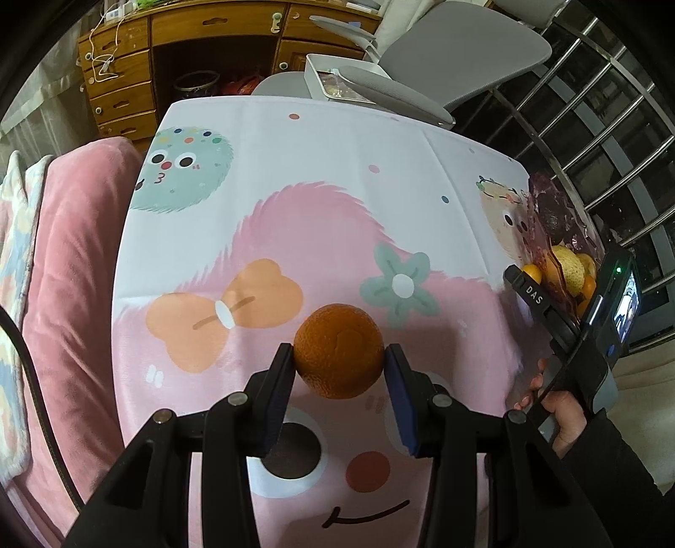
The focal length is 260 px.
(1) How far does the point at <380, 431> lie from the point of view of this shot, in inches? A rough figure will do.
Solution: About 6in
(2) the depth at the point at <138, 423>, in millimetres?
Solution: About 115mm
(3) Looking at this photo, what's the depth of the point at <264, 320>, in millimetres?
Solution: About 166mm
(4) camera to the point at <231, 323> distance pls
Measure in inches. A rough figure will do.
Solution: About 6in
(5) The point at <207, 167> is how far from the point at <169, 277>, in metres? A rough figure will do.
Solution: About 0.11m
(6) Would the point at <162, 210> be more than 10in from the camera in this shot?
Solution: Nope
